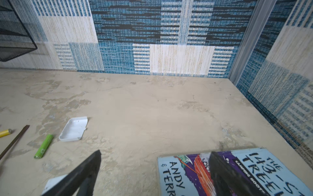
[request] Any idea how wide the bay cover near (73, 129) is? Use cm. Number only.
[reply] 4.5
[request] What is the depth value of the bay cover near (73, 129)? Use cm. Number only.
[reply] 24.1
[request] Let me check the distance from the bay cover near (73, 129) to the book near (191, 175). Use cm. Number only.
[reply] 24.7
